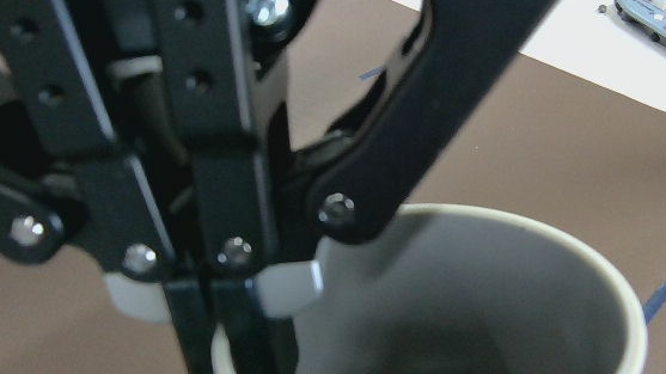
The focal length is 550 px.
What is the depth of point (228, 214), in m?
0.099
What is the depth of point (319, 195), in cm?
9.6
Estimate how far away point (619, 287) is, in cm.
11.8
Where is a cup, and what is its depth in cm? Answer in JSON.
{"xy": [471, 341], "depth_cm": 15.8}
